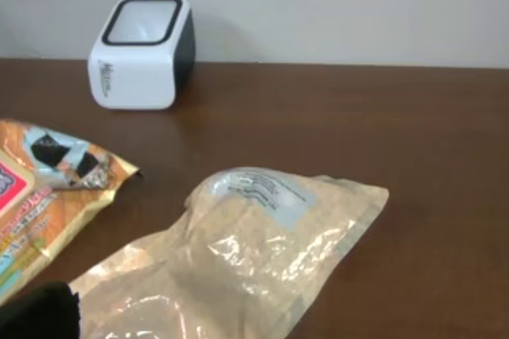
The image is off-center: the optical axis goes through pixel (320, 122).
Assuming camera axes x right, y down, z forward, what's the position vector of the white packet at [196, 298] with respect to the gripper fingertips, in inches?
Answer:
(-2.7, 2.5, 7.6)
